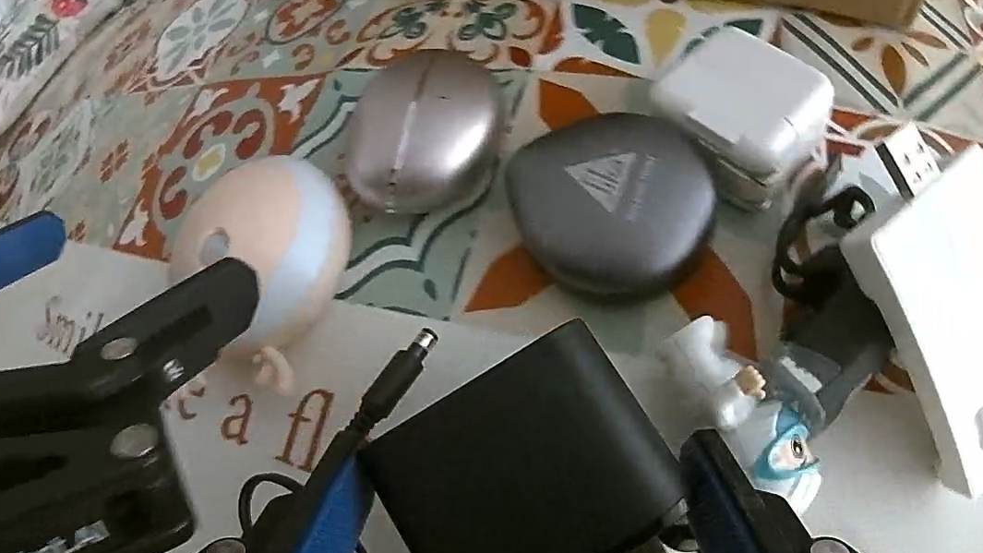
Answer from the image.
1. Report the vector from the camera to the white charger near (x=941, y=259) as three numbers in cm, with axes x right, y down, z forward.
(9.2, -0.7, 10.2)
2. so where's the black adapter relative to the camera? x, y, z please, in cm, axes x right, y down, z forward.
(0.3, 3.1, 9.6)
